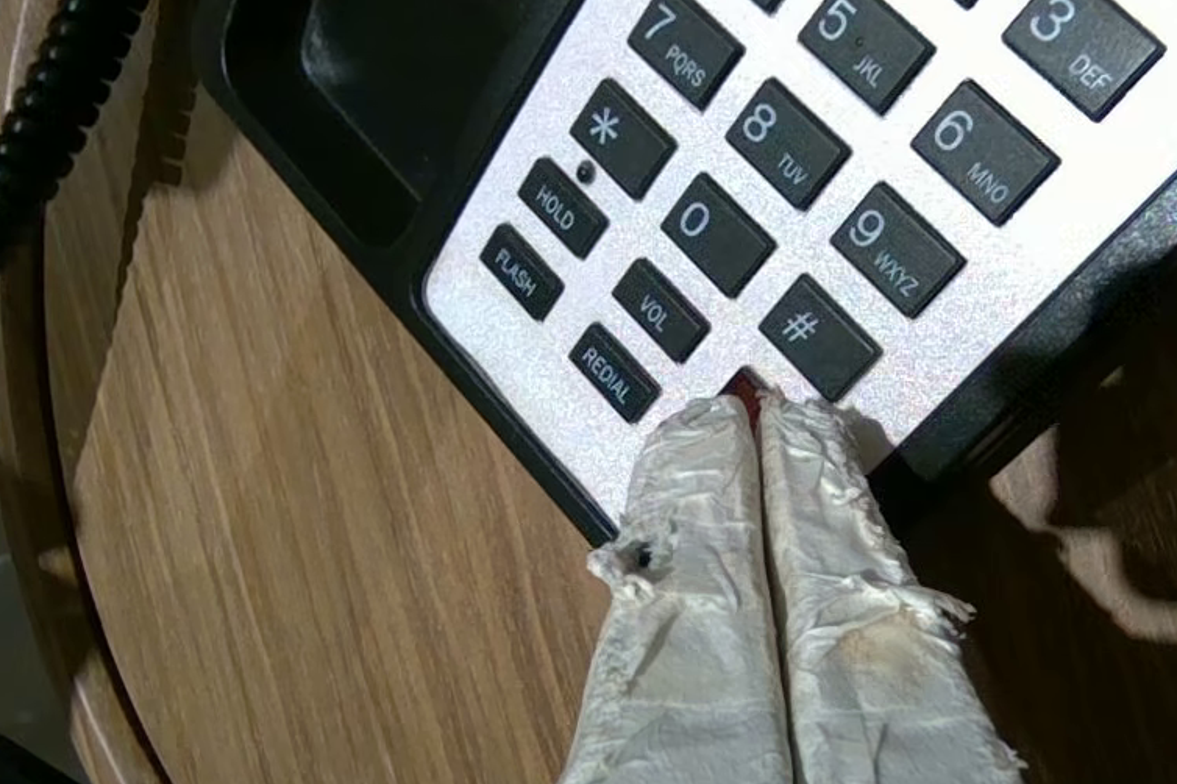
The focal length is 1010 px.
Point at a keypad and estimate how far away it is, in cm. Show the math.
Position in the image: (781, 138)
Edges: (744, 103), (825, 181)
Apparent size = √((825 − 744)² + (181 − 103)²) = 112 px
Physical size ≈ 1.5 cm
Distance = focal length × physical size ÷ apparent size = 1010 × 1.5 ÷ 112 = 13.5 cm
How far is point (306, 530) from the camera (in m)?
0.221
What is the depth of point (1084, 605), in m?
0.160
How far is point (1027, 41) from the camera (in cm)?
11.3
